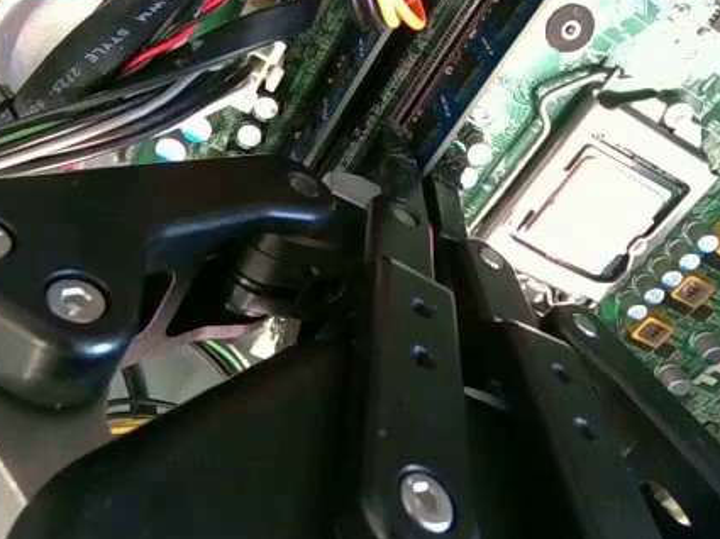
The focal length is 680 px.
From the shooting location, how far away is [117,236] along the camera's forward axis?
82mm

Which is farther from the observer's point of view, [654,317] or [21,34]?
[654,317]

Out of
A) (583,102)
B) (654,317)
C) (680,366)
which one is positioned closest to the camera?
(583,102)

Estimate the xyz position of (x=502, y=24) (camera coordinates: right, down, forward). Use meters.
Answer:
(0.032, -0.056, 0.150)

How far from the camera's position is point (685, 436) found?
102 mm

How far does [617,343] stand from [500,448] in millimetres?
43

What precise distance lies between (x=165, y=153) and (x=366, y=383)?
0.11m

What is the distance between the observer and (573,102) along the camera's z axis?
170mm

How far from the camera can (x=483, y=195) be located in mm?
186

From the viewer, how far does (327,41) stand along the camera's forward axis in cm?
15.4

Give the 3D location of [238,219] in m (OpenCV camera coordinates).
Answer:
(-0.018, -0.008, 0.100)

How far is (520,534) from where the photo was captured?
2.98 inches

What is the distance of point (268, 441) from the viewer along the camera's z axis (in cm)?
7.2

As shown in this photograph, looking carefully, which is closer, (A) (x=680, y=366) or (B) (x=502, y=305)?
(B) (x=502, y=305)

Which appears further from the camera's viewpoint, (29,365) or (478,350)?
(478,350)

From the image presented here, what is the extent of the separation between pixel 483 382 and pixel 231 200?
46 mm

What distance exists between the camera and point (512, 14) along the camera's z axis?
14.8 cm

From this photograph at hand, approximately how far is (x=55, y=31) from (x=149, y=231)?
117 mm

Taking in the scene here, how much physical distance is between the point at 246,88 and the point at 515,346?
7.7 centimetres

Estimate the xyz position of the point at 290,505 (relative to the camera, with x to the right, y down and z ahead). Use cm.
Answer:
(-0.7, 2.3, 6.7)

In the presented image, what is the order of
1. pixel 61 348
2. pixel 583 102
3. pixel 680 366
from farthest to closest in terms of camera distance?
pixel 680 366 → pixel 583 102 → pixel 61 348

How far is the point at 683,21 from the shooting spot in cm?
15.9

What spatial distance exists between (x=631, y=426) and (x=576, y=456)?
30mm
